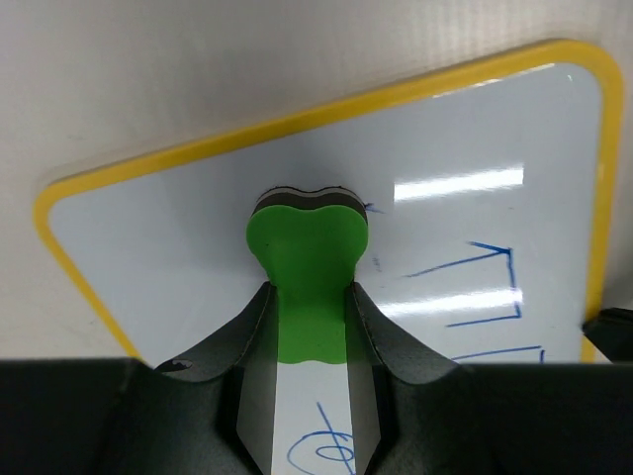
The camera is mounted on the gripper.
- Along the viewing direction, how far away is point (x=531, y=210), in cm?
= 13.9
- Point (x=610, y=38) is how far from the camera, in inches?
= 4.4
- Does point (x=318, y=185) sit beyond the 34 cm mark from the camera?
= No
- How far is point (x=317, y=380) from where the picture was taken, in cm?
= 19.4
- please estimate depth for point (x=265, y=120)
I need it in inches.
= 5.2
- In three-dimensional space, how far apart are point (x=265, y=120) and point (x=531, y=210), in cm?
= 10.0
